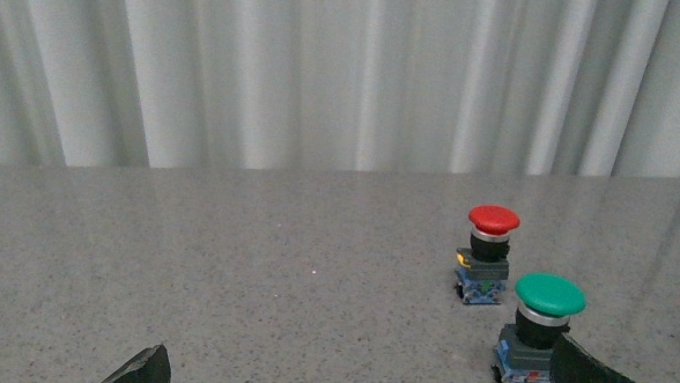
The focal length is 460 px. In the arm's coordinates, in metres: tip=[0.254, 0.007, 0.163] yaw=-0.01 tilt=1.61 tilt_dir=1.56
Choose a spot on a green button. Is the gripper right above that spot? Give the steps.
Green button: at (553, 295)
Where the gripper would land: below the picture
Error right in the picture ≈ 0.132 m
Error up in the picture ≈ 0.140 m
Picture right, in the arm's axes = (cos(yaw), sin(yaw)) = (cos(-0.01), sin(-0.01)) = (1.000, -0.010)
Picture up, in the arm's axes = (-sin(yaw), cos(yaw)) = (0.010, 1.000)
Move = error right · picture right + error up · picture up = 0.132 · (1.000, -0.010) + 0.140 · (0.010, 1.000) = (0.133, 0.139) m
New position = tip + move = (0.254, 0.007) + (0.133, 0.139) = (0.387, 0.146) m
Length of the move = √(0.133² + 0.139²) = 0.192 m
Lined up (within 0.02 m)? 0.192 ≥ 0.02, so no
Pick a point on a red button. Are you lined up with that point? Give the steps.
Red button: at (493, 220)
Where the gripper would land: below the picture
Error right in the picture ≈ 0.135 m
Error up in the picture ≈ 0.245 m
Picture right, in the arm's axes = (cos(yaw), sin(yaw)) = (cos(-0.01), sin(-0.01)) = (1.000, -0.010)
Picture up, in the arm's axes = (-sin(yaw), cos(yaw)) = (0.010, 1.000)
Move = error right · picture right + error up · picture up = 0.135 · (1.000, -0.010) + 0.245 · (0.010, 1.000) = (0.137, 0.244) m
New position = tip + move = (0.254, 0.007) + (0.137, 0.244) = (0.391, 0.251) m
Length of the move = √(0.137² + 0.244²) = 0.280 m
Lined up (within 0.02 m)? 0.280 ≥ 0.02, so no
